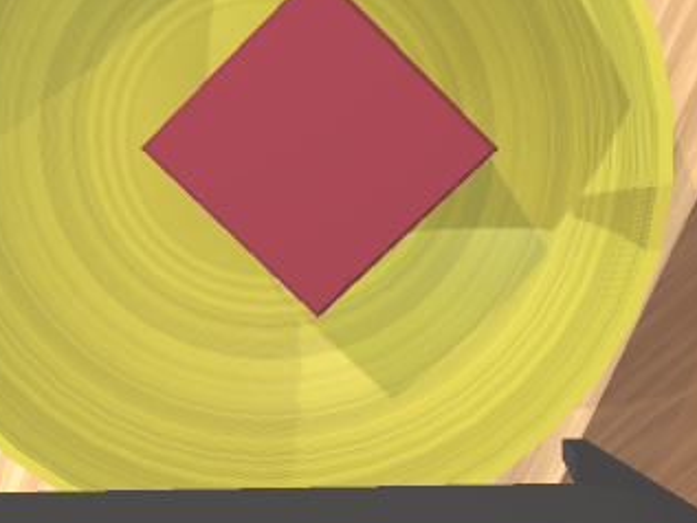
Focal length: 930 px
Answer this for the image: the bowl at x=135, y=9 closer to the camera than the block at x=319, y=143?
1) Yes 2) No
-> 2
Tell me the distance from the viewpoint to pixel x=260, y=124.
1) 12.2 cm 2) 18.0 cm 3) 26.5 cm
-> 2
What's the depth to pixel x=289, y=284?
1) 19.0 cm 2) 9.0 cm
-> 1
